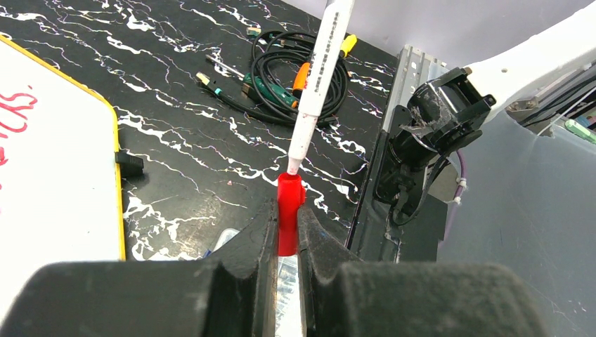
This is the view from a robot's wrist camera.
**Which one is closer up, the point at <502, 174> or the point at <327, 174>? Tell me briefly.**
Pretty sure it's the point at <327, 174>.

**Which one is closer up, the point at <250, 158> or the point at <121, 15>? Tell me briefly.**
Pretty sure it's the point at <250, 158>.

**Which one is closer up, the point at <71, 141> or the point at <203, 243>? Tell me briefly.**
Pretty sure it's the point at <71, 141>.

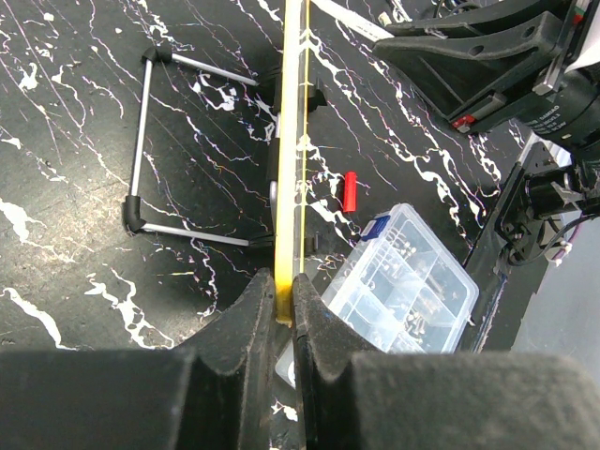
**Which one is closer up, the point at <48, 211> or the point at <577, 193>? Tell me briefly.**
Pretty sure it's the point at <48, 211>.

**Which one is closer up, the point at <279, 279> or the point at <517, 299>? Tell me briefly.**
Pretty sure it's the point at <279, 279>.

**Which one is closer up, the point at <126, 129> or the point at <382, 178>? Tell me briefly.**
Pretty sure it's the point at <126, 129>.

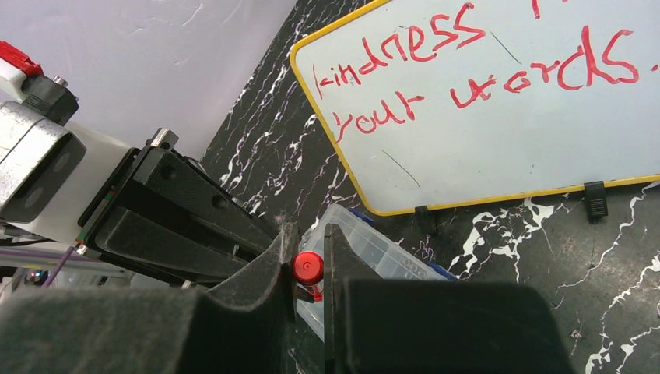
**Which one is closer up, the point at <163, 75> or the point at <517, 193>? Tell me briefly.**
Pretty sure it's the point at <517, 193>.

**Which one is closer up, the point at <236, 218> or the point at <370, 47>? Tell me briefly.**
Pretty sure it's the point at <236, 218>.

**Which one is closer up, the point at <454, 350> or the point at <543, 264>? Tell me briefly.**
Pretty sure it's the point at <454, 350>.

